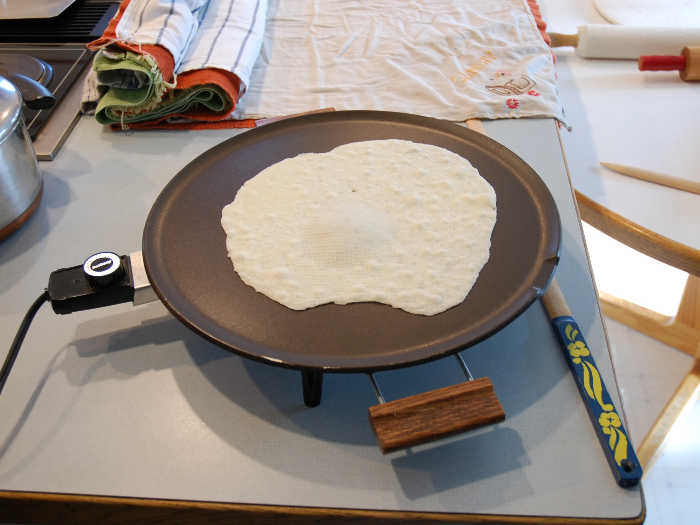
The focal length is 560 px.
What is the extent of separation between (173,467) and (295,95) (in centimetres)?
86

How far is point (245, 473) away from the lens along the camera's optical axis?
0.66m

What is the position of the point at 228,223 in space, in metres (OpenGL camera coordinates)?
(-0.17, 0.06, -0.80)

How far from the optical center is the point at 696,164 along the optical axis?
44.9 inches

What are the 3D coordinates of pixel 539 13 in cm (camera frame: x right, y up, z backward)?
(49, 64, -145)

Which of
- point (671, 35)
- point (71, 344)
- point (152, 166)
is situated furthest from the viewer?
point (671, 35)

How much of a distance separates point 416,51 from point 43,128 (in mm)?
844

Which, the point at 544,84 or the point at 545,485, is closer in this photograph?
the point at 545,485

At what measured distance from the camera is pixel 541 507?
0.62 metres

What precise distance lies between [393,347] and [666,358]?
4.39 ft

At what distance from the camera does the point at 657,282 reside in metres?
1.71

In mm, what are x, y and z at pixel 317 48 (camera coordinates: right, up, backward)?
(-81, 526, -1382)

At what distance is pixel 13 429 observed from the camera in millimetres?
706

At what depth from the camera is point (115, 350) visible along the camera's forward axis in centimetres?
79

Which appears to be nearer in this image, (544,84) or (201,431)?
(201,431)

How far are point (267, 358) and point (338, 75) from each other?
34.4 inches

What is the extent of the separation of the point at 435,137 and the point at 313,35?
2.12 ft

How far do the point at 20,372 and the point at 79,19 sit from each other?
3.63 feet

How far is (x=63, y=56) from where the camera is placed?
136 cm

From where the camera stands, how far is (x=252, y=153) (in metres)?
0.92

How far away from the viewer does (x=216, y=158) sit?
897 mm

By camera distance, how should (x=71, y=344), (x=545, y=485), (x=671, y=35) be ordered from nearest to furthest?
(x=545, y=485) → (x=71, y=344) → (x=671, y=35)
